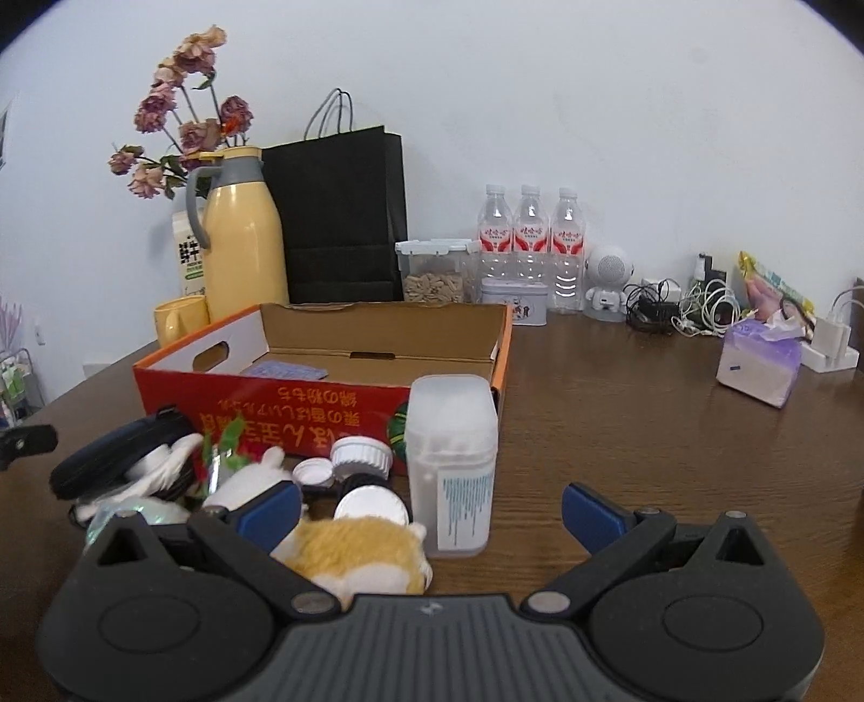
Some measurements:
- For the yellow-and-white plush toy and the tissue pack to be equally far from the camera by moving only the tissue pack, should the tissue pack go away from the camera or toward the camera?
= toward the camera
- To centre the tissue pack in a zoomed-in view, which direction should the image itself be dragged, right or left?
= left
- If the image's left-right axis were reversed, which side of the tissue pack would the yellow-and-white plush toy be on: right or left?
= right
